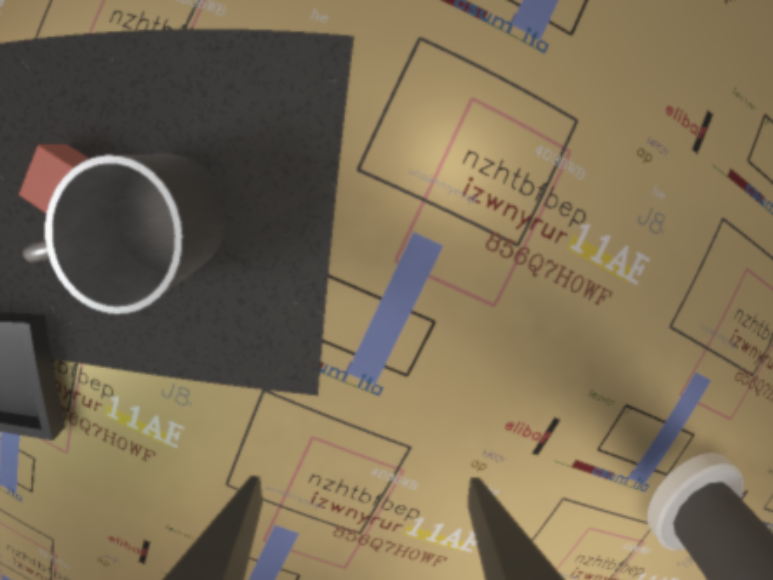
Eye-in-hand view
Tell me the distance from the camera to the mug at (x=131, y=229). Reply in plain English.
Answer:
The mug at (x=131, y=229) sits 0.288 metres from the camera.
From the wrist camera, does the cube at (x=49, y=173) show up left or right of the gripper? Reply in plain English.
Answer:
In this image, the cube at (x=49, y=173) sits on the gripper's left.
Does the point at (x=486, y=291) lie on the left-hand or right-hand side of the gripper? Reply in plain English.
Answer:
To center on the point at (x=486, y=291), the arm must translate right.
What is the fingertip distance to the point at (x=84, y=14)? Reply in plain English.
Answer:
The straight-line distance between the gripper tips and the point at (x=84, y=14) is 0.316 metres.
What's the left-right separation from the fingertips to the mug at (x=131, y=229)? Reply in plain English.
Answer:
The off-center distance of the mug at (x=131, y=229) from the gripper centerline is 0.143 metres left.
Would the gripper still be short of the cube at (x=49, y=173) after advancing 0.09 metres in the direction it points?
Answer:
Yes
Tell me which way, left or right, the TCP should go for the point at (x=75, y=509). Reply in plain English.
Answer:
With the gripper as reference, the point at (x=75, y=509) sits to the left.
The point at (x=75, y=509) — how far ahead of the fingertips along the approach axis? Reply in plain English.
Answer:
Measured along the approach axis, the fingertips are short of the point at (x=75, y=509) by 0.162 metres.
